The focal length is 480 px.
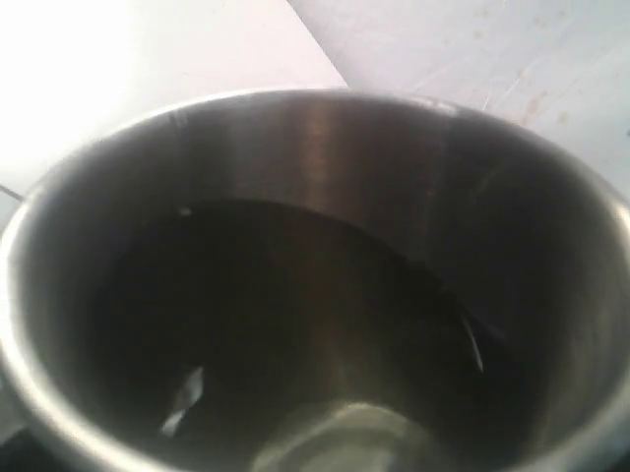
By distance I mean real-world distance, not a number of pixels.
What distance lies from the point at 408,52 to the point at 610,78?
30.8 centimetres

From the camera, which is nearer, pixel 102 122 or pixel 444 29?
pixel 102 122

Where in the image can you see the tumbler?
(325,147)

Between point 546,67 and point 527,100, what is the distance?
0.043 metres

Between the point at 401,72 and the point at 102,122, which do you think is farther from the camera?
the point at 401,72

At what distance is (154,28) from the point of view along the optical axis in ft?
2.204

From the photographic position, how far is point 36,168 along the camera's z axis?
389 millimetres

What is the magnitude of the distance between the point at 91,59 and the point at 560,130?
1.769ft

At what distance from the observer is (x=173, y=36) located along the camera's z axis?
688 mm

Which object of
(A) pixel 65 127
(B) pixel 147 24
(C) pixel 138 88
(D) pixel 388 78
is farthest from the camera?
(D) pixel 388 78

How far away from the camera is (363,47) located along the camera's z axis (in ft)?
2.793

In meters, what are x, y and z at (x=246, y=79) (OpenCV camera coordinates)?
(-0.100, -0.202, 0.726)

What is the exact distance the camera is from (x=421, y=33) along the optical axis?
0.743m

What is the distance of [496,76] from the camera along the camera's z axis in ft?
2.092

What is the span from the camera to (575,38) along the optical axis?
56.4 centimetres

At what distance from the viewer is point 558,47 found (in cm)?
57.8

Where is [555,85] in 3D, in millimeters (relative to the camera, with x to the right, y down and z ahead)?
(285, -153, 577)

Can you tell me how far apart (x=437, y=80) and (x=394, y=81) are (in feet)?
0.294
